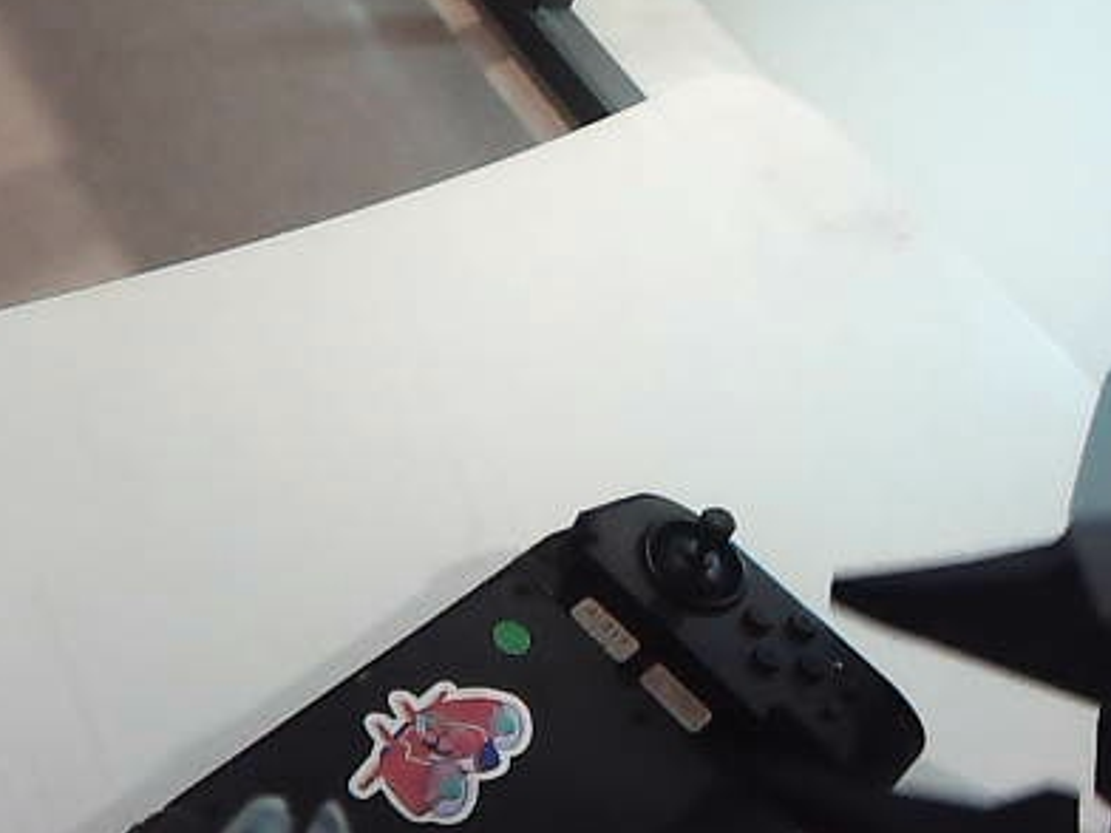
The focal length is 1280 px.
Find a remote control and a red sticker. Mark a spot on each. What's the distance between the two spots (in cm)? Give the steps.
Remote control: at (537, 763), depth: about 32.4 cm
Red sticker: at (446, 740), depth: about 32.1 cm
Offset across the image: about 2.4 cm
Depth offset = 32.4 - 32.1 = 0.3 cm
Straight-line distance = sqrt(offset across the image^2 + depth offset^2) = sqrt(2.4^2 + 0.3^2) = 2.4 cm
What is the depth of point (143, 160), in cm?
140.8
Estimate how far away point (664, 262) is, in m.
0.518
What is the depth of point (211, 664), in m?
0.344
